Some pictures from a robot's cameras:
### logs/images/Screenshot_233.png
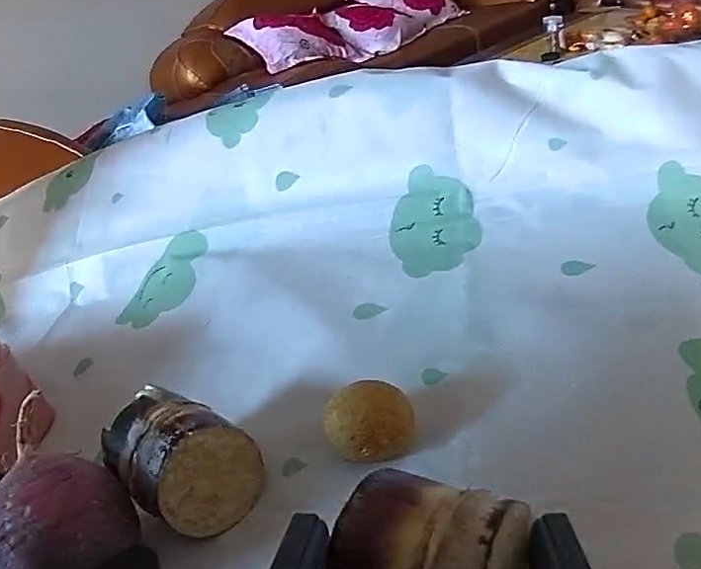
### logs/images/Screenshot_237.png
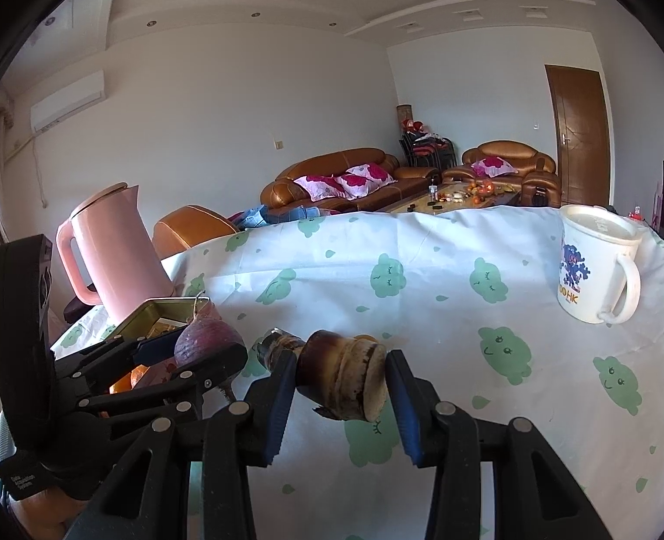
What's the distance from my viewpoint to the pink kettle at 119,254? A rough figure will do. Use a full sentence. The pink kettle at 119,254 is at a depth of 31 centimeters.
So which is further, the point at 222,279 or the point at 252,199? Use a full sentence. From the camera's viewpoint, the farther of the point at 222,279 and the point at 252,199 is the point at 252,199.
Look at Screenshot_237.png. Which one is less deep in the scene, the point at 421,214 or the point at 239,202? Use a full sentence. When the point at 421,214 and the point at 239,202 are compared by distance to the camera, the closer is the point at 421,214.
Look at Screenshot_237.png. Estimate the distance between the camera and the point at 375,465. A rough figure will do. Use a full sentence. The camera's distance to the point at 375,465 comes out to 13 centimeters.
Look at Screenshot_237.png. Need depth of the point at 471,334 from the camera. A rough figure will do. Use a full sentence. The camera's distance to the point at 471,334 comes out to 20 centimeters.
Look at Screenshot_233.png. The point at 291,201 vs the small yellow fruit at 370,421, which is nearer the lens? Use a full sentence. Of the two, the point at 291,201 and the small yellow fruit at 370,421, the one nearest the camera is the small yellow fruit at 370,421.
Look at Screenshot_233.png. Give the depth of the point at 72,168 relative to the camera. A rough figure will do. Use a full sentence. The point at 72,168 appears at a camera distance of 39 centimeters.
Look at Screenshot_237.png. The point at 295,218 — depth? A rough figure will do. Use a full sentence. Measured from the camera, the point at 295,218 is 163 centimeters away.
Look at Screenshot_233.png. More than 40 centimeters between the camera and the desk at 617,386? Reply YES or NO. NO.
